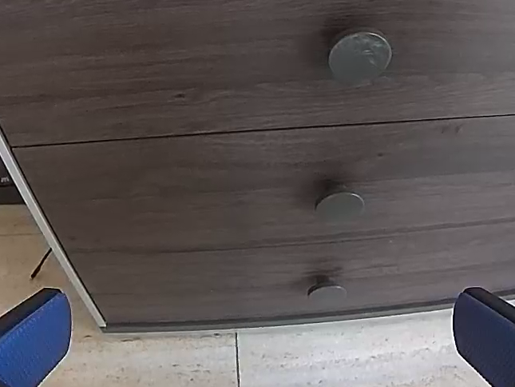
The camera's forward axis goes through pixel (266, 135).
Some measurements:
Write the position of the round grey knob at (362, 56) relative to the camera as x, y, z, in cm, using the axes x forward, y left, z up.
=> [40.6, -6.1, 6.7]
